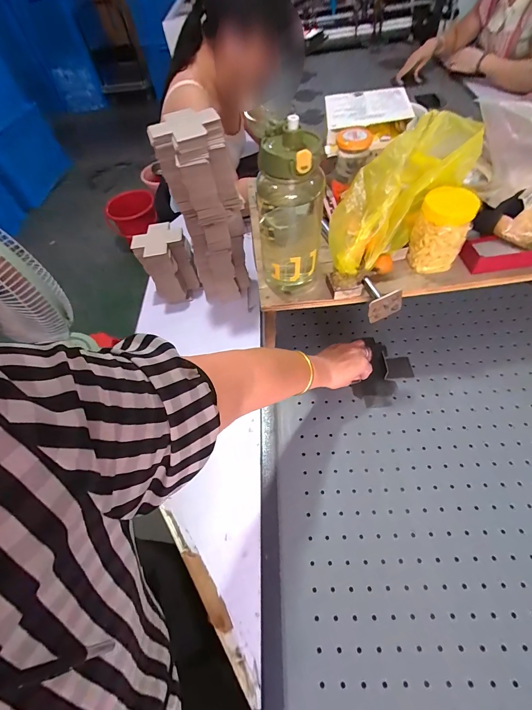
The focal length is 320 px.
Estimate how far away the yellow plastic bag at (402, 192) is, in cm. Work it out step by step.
Edges: (478, 121), (335, 271)
Physical size ≈ 31.5 cm
Size in the image = sqrt((478 - 335)^2 + (271 - 121)^2) = 207 px
Distance = focal length * physical size / size in the image = 320 * 31.5 / 207 = 48.7 cm
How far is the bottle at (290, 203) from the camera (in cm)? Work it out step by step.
Edges: (290, 115), (290, 293)
Physical size ≈ 25.1 cm
Size in the image = 293 - 115 = 178 px
Distance = focal length * physical size / size in the image = 320 * 25.1 / 178 = 45.1 cm
